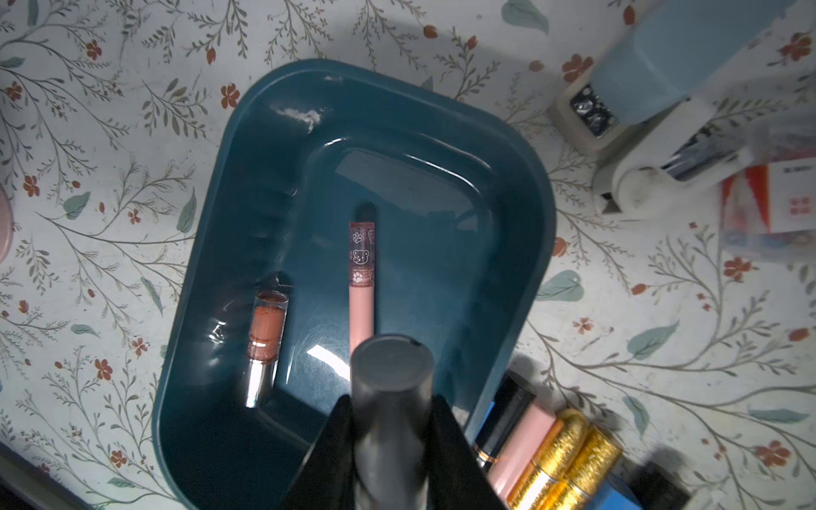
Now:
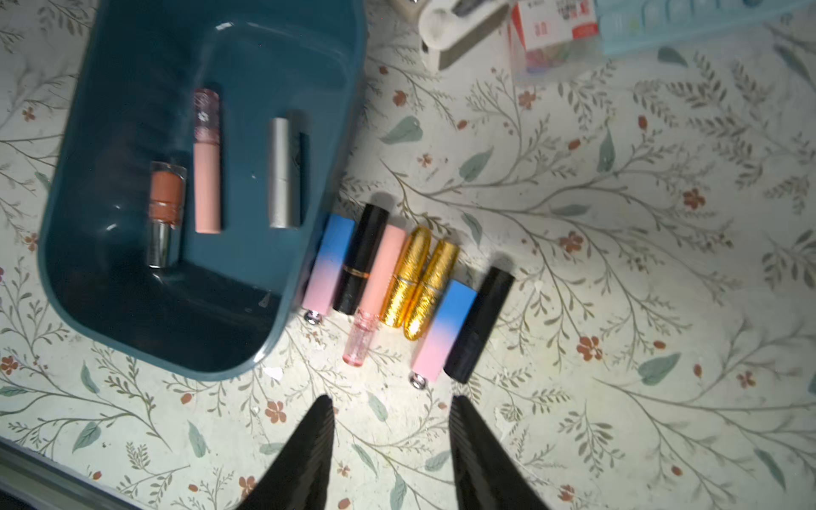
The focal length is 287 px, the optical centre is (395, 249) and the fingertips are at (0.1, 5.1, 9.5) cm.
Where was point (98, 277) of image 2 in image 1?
[200, 433]
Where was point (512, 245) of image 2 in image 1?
[687, 442]
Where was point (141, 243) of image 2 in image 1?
[237, 377]
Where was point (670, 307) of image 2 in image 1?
out of view
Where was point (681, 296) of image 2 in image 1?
out of view
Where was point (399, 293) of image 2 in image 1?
[538, 487]
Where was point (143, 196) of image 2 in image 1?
[243, 331]
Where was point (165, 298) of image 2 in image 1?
[264, 442]
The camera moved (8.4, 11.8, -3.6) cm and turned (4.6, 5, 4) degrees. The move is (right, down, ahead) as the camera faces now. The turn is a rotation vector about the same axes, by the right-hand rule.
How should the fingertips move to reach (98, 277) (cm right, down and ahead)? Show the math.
Match in image 1: (200, 433)
Lens distortion: small
Without the rotation = (200, 433) rotated by (-4.6, -5, -4) degrees = (163, 498)
Parallax in y = 498 − 277 = 221 px
Pixels from centre = 498 − 249 = 249 px
Depth = (focal length × move down − pixels from centre × move ahead) ÷ parallax = (287 × 11.8 − 249 × (-3.6)) ÷ 221 = (3386.6 − (-896.4)) ÷ 221 = 4283 ÷ 221 = 19.4 cm
Right of the camera = (x − centre x) × depth ÷ focal length = (98 − 395) × 19.4 ÷ 287 = -20.1 cm
Down from the camera = (y − centre y) × depth ÷ focal length = (277 − 249) × 19.4 ÷ 287 = 1.9 cm
From the fingertips = (right, down, depth) − fingertips = (-20.1, 1.9, 19.4) − (0.1, 5.1, 9.5) = (-20.2, -3.2, 9.9) cm
If I closed now, would that point be between the fingertips? no
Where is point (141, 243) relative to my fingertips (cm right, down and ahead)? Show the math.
Match in image 1: (237, 377)
Lens distortion: small
Without the rotation = (237, 377) rotated by (-4.6, -5, -4) degrees = (206, 427)
Parallax in y = 427 − 243 = 184 px
Pixels from centre = 427 − 249 = 178 px
Depth = (focal length × move down − pixels from centre × move ahead) ÷ parallax = (287 × 11.8 − 178 × (-3.6)) ÷ 184 = (3386.6 − (-640.8)) ÷ 184 = 4027.4 ÷ 184 = 21.9 cm
Right of the camera = (x − centre x) × depth ÷ focal length = (141 − 395) × 21.9 ÷ 287 = -19.4 cm
Down from the camera = (y − centre y) × depth ÷ focal length = (243 − 249) × 21.9 ÷ 287 = -0.5 cm
From the fingertips = (right, down, depth) − fingertips = (-19.4, -0.5, 21.9) − (0.1, 5.1, 9.5) = (-19.5, -5.6, 12.4) cm
If I closed now, would that point be between the fingertips? no
